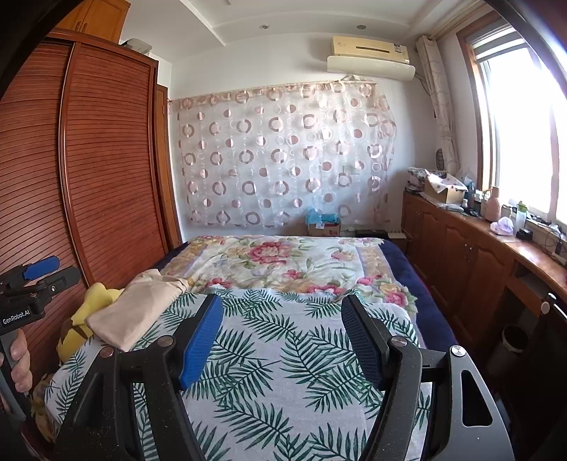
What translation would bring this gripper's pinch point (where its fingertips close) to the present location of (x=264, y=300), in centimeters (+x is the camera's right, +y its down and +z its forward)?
(-4.2, 9.5, 34.2)

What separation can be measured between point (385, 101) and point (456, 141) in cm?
77.2

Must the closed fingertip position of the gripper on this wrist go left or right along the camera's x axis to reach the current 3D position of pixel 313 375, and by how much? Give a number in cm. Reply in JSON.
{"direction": "right", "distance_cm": 4.5}

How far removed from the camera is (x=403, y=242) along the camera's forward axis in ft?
6.199

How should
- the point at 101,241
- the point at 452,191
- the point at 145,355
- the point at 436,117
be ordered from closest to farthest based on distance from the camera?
the point at 145,355 → the point at 101,241 → the point at 452,191 → the point at 436,117

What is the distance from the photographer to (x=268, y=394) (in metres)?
0.256

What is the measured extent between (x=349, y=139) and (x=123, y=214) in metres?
1.887

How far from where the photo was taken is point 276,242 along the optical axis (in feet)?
4.798

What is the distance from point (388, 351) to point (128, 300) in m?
0.500

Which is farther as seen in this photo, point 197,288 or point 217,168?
point 217,168

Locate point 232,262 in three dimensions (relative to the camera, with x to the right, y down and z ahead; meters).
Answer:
(-0.287, 0.126, 1.229)

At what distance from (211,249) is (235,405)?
3.984 feet

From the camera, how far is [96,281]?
0.730m

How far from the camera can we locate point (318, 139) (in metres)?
1.862

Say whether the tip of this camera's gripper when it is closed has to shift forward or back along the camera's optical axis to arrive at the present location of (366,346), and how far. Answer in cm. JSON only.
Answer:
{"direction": "back", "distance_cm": 5.2}

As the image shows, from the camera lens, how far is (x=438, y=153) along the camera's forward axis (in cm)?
166.5

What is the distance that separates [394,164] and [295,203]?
3.500 ft

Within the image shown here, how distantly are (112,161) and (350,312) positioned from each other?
1224 mm

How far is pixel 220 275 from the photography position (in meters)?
1.097

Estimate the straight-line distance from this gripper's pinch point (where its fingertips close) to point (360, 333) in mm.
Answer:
55

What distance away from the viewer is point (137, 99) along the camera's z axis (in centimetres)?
87.1

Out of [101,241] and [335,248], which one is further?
[335,248]

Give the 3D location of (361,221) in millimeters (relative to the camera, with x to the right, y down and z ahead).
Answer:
(780, -192, 2062)

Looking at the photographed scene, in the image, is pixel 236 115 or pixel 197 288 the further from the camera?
pixel 236 115

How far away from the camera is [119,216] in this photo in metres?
0.906

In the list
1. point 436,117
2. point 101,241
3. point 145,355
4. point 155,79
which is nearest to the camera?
point 145,355

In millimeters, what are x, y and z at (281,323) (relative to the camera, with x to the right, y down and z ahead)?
(-3, 158, 398)
